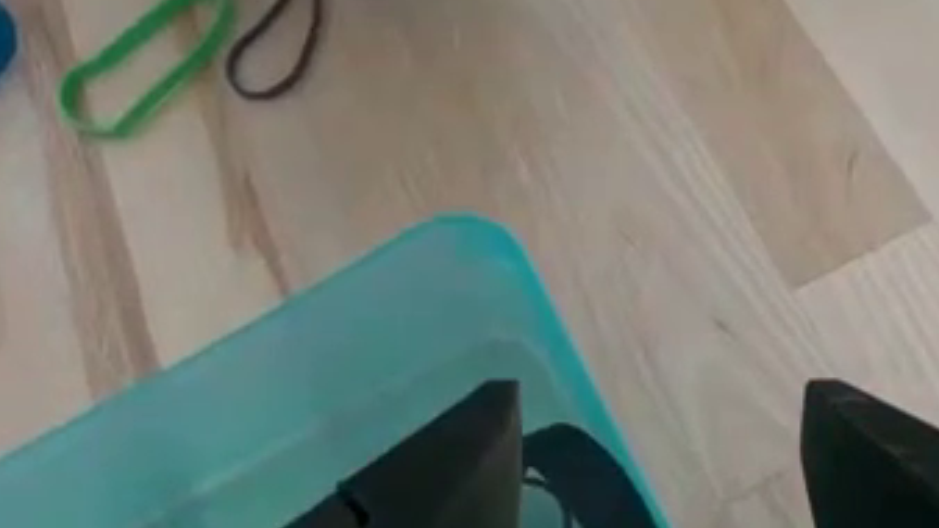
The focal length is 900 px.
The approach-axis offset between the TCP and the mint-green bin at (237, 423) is 14.2 cm.
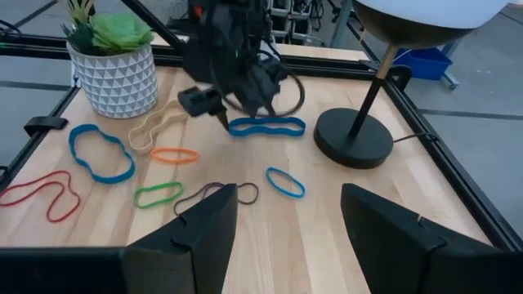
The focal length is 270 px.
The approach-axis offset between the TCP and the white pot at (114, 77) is 35.6 cm.
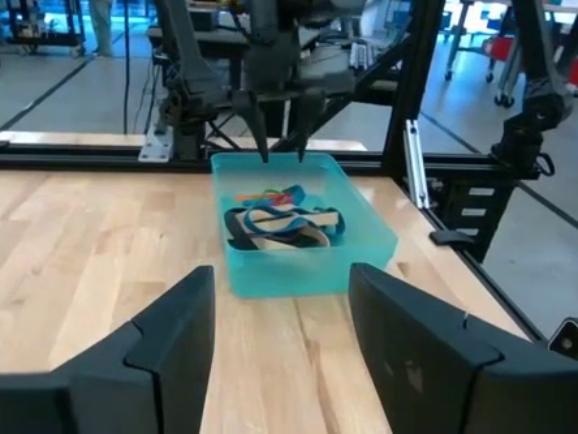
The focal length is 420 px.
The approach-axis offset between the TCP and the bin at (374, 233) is 35.1 cm.
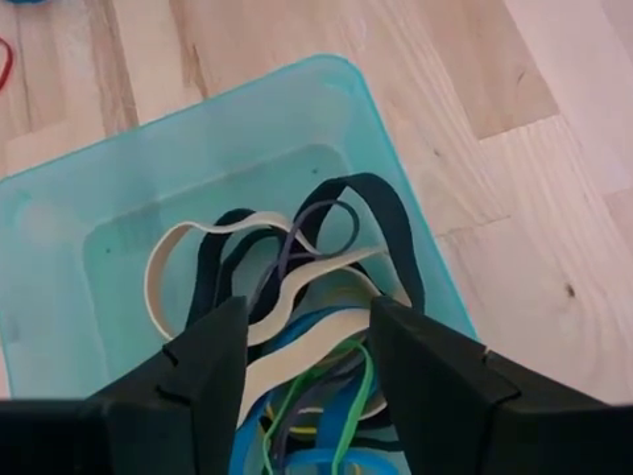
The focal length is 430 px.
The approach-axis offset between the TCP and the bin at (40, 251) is 14.4 cm.
